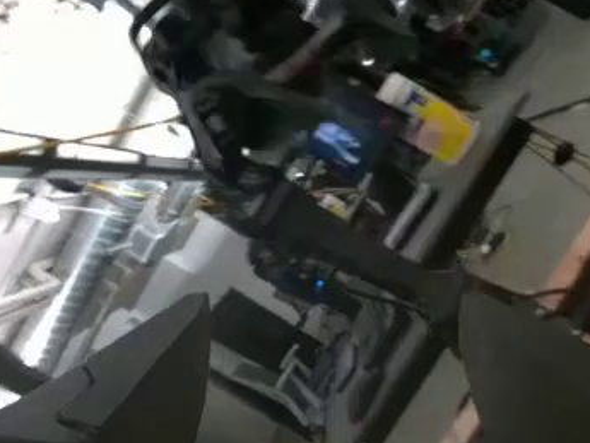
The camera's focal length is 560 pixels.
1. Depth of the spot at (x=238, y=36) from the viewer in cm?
40.8
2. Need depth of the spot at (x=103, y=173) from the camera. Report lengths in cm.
300.8
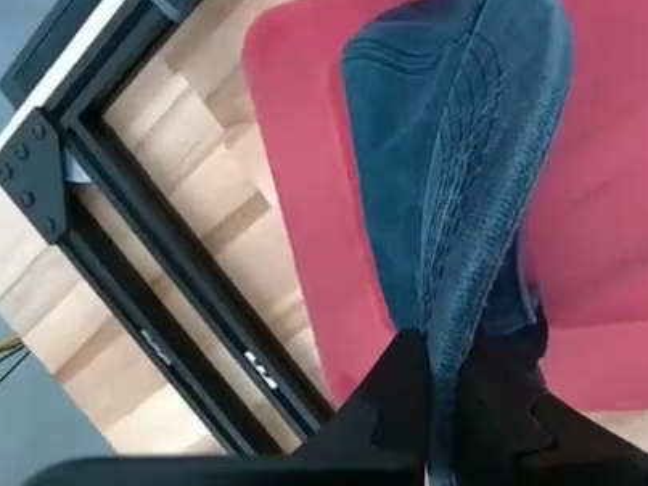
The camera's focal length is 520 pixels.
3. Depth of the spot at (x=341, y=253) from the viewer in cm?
24.7
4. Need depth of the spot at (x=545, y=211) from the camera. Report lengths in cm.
25.4
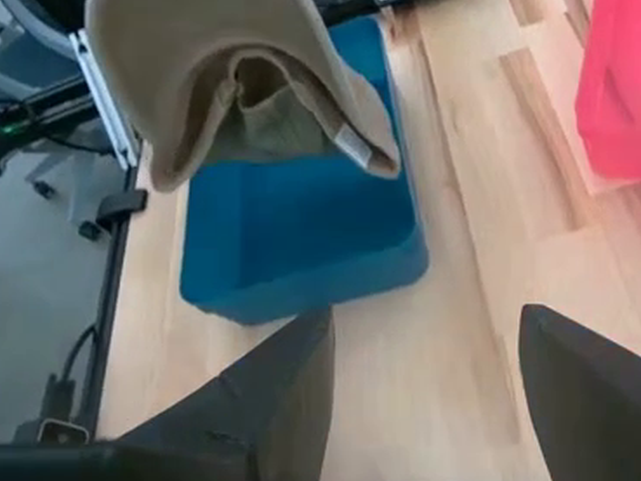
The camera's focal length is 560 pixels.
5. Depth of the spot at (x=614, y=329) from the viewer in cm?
35.2
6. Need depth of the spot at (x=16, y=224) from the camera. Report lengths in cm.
218.3
